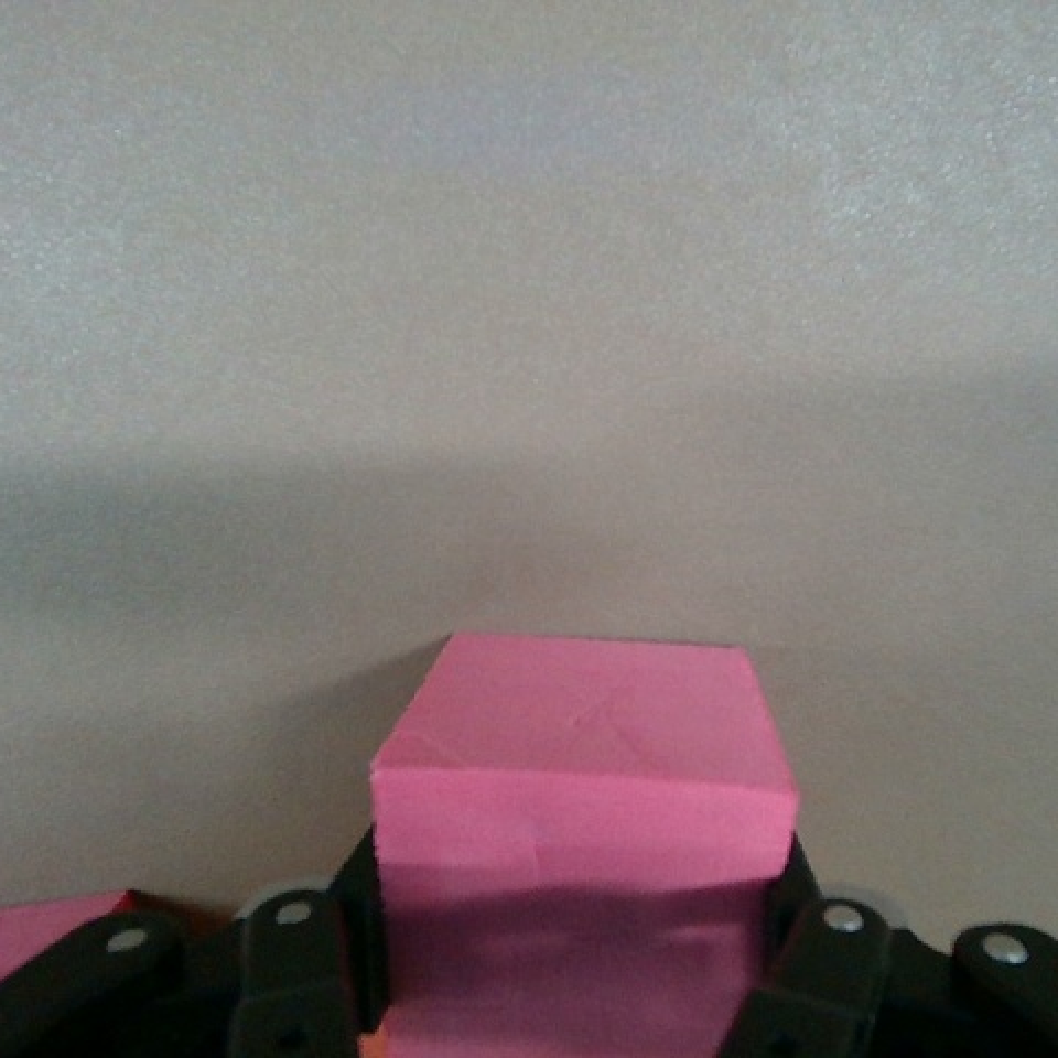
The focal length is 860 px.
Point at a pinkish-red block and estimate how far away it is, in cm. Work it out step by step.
Pixel: (583, 799)
Edges: (378, 846), (787, 846)
Size in the image = 787 - 378 = 409 px
Actual size ~ 5.7 cm
Distance from the camera = focal length * actual size / size in the image = 860 * 5.7 / 409 = 12.0 cm
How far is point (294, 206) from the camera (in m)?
0.151
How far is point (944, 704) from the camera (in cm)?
18.2
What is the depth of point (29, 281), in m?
0.151
